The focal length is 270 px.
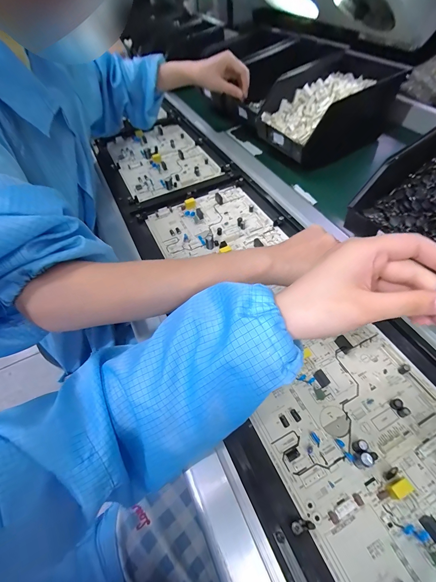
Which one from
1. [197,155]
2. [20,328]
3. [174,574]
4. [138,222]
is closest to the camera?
[20,328]

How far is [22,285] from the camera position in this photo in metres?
0.238

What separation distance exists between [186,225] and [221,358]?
1.133 ft

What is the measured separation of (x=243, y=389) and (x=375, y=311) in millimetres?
107

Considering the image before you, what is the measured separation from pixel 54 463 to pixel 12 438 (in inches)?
1.53

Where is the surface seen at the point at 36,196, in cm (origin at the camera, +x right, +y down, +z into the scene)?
(-16.1, -8.4, 23.9)

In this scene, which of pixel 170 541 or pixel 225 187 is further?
pixel 225 187

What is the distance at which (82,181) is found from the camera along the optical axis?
0.442 metres

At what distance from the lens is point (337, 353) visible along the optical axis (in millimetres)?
333

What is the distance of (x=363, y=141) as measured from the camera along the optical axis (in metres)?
0.551

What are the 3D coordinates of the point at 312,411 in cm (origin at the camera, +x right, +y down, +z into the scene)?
(10.4, 13.2, 29.5)

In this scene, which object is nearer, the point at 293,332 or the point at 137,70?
the point at 293,332

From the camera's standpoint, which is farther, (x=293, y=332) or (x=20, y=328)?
(x=20, y=328)

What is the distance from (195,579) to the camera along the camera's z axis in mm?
357

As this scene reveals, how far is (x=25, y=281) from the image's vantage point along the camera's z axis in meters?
0.237

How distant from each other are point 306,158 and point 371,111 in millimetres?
140

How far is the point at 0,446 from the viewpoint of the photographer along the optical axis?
214 millimetres

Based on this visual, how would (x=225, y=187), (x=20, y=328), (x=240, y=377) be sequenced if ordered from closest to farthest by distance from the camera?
1. (x=240, y=377)
2. (x=20, y=328)
3. (x=225, y=187)

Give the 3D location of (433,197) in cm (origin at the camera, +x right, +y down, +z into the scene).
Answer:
(30.6, -13.3, 38.3)

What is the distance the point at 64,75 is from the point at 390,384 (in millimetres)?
644

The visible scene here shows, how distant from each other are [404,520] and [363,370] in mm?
136

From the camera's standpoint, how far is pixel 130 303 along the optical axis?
25.8cm

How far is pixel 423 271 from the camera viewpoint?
0.188 metres
